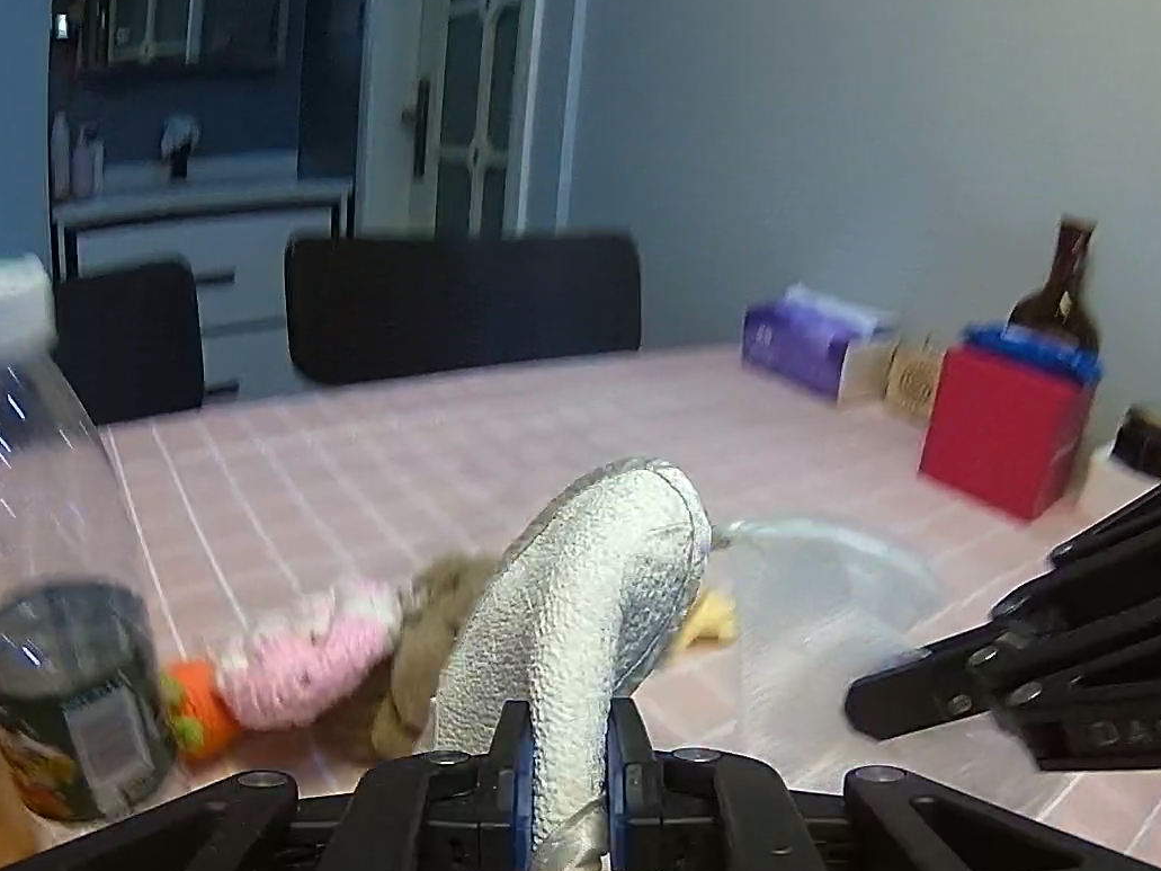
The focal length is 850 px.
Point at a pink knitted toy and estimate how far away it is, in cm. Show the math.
Location: (302, 660)
Endpoints: (285, 611), (347, 695)
Size in the image = sqrt((347 - 285)^2 + (695 - 611)^2) = 104 px
Real size: about 4.0 cm
Distance from the camera = focal length * real size / size in the image = 850 * 4.0 / 104 = 32.7 cm
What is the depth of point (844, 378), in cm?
83.3
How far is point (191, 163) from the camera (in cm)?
207.8
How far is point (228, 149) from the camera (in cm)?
213.1
